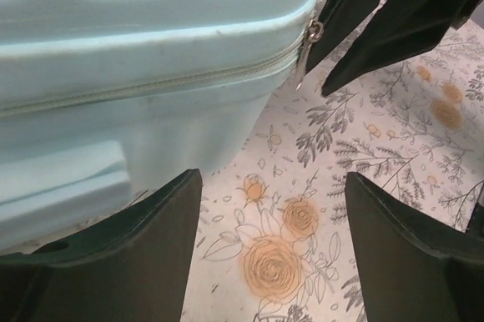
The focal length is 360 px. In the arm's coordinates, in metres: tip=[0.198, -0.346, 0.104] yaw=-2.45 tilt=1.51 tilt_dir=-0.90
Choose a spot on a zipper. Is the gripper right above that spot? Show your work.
Zipper: pixel (269, 64)
Going straight down, the gripper lands at: (222, 250)
Error right in the image ≈ -0.016 m (measured in the arm's xy plane; from this camera angle, the point appears right of the landing spot)
Error up in the image ≈ 0.030 m
Image right, in the arm's axes = (cos(yaw), sin(yaw)) = (cos(-2.45), sin(-2.45)) = (-0.770, -0.638)
Image up, in the arm's axes = (-sin(yaw), cos(yaw)) = (0.638, -0.770)
Move = error right · image right + error up · image up = -0.016 · (-0.770, -0.638) + 0.030 · (0.638, -0.770) = (0.031, -0.013) m
Goal = tip + move = (0.198, -0.346) + (0.031, -0.013) = (0.229, -0.359) m
Length of the move = √(0.031² + (-0.013)²) = 0.034 m
Lined up (within 0.02 m)? 0.034 ≥ 0.02, so no
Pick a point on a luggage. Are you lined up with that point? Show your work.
Luggage: pixel (115, 38)
Going straight down, the gripper lands at: (222, 250)
Error right in the image ≈ -0.064 m
Error up in the image ≈ 0.004 m
Image right, in the arm's axes = (cos(yaw), sin(yaw)) = (cos(-2.45), sin(-2.45)) = (-0.770, -0.638)
Image up, in the arm's axes = (-sin(yaw), cos(yaw)) = (0.638, -0.770)
Move = error right · image right + error up · image up = -0.064 · (-0.770, -0.638) + 0.004 · (0.638, -0.770) = (0.052, 0.038) m
Goal = tip + move = (0.198, -0.346) + (0.052, 0.038) = (0.250, -0.308) m
Length of the move = √(0.052² + 0.038²) = 0.064 m
Lined up (within 0.02 m)? 0.064 ≥ 0.02, so no
